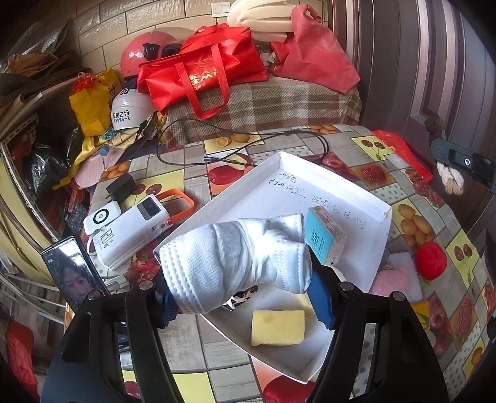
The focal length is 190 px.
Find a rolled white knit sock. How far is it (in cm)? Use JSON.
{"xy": [229, 263], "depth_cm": 8.5}
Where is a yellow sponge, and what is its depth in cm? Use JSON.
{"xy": [277, 328], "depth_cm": 17.3}
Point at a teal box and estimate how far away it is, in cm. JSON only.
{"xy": [325, 236], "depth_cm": 21.3}
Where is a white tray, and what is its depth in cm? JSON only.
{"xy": [329, 176], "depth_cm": 33.0}
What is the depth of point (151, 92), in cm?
47.4
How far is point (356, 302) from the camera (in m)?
0.061
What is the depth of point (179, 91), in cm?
47.1
